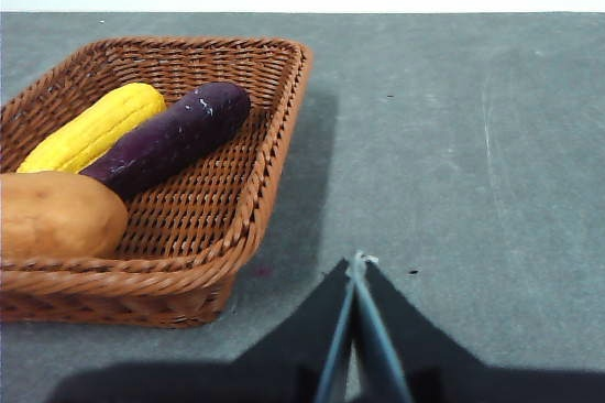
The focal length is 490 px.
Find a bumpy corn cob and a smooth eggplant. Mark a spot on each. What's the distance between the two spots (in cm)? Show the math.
Bumpy corn cob: at (92, 126), depth ≈ 32.6 cm
Smooth eggplant: at (166, 139), depth ≈ 32.5 cm
Offset in the image plane ≈ 4.9 cm
Depth offset = 32.6 − 32.5 = 0.1 cm
Straight-line distance = √(offset in the image plane² + depth offset²) = √(4.9² + 0.1²) = 4.9 cm
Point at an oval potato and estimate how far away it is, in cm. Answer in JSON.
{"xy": [57, 216], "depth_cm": 23.0}
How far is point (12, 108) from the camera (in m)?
0.329
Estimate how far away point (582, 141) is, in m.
0.417
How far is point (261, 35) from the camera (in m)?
0.633
